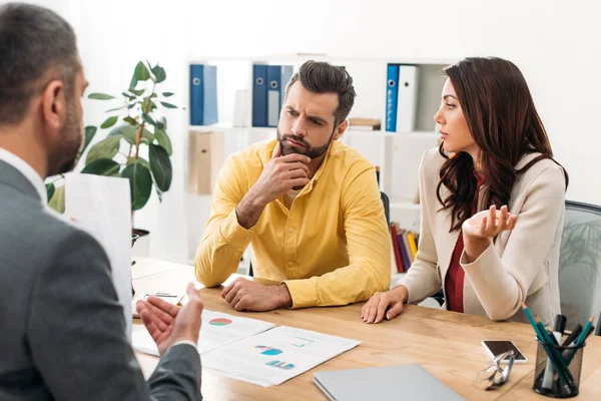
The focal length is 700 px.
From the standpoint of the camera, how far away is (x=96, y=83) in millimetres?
3721

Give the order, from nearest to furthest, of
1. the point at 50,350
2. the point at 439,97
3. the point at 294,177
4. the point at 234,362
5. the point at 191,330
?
1. the point at 50,350
2. the point at 191,330
3. the point at 234,362
4. the point at 294,177
5. the point at 439,97

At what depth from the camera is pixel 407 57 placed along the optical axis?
3.72m

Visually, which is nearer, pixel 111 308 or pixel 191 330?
pixel 111 308

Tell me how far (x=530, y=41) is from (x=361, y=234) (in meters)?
2.04

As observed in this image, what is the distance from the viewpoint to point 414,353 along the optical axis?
56.7 inches

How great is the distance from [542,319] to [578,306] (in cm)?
20

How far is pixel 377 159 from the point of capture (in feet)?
12.9

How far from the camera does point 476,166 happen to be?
2039 mm

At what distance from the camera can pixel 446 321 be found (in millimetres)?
1659

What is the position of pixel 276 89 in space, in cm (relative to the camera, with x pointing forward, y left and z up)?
(367, 12, 58)

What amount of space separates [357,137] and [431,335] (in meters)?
2.43

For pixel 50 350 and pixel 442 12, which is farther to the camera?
pixel 442 12

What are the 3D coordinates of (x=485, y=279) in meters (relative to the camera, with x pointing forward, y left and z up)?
(1.68, -0.44, -0.19)

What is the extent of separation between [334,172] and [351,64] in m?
1.84

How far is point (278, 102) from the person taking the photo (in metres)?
3.67

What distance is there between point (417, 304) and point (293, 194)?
0.50m

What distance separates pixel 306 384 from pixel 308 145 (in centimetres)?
98

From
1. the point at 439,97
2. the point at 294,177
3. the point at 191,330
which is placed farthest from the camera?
the point at 439,97

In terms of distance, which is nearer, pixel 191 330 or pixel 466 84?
pixel 191 330

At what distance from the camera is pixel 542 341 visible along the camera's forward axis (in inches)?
48.8

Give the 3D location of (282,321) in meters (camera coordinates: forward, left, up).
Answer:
(1.63, 0.04, -0.28)

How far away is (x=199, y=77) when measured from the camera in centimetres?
373
